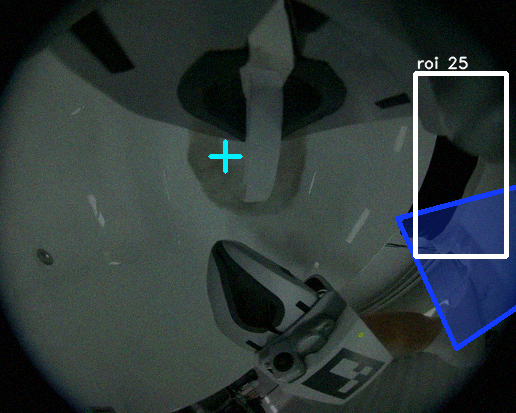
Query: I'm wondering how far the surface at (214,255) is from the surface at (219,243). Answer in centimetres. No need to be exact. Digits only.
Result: 1
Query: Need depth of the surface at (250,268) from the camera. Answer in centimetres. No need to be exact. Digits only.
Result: 9
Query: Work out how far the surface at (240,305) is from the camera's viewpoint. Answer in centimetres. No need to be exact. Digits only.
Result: 9
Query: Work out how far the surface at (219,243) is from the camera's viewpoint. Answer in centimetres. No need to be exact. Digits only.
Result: 11
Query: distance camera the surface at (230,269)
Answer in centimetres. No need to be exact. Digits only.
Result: 10
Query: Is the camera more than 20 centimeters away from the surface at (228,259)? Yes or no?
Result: No.
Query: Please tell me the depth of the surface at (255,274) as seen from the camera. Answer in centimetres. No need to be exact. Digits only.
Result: 9
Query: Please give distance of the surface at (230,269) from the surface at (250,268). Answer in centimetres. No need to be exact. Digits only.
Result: 2
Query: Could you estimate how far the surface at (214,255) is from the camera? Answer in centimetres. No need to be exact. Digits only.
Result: 10
